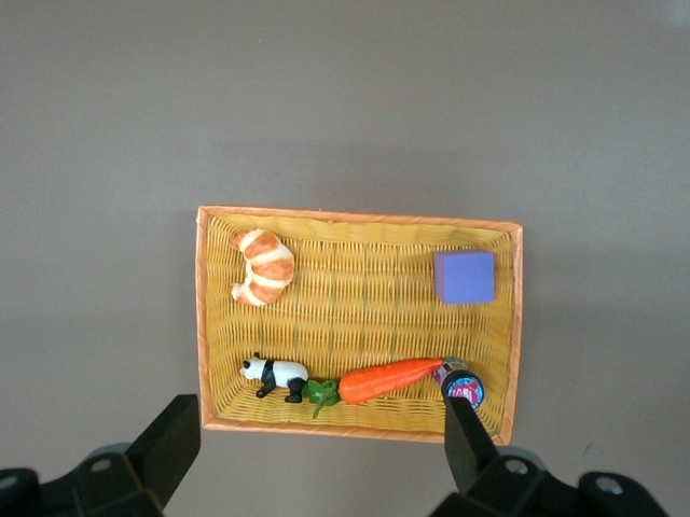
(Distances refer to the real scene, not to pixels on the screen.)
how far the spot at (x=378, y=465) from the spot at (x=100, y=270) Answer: 48.0 centimetres
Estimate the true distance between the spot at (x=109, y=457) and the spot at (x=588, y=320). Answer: Around 61.3 centimetres, point to point.
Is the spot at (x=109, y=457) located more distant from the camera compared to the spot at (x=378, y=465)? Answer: no
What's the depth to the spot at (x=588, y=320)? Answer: Somewhere near 57.5 centimetres.
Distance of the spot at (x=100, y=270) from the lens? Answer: I'd estimate 57.6 centimetres.
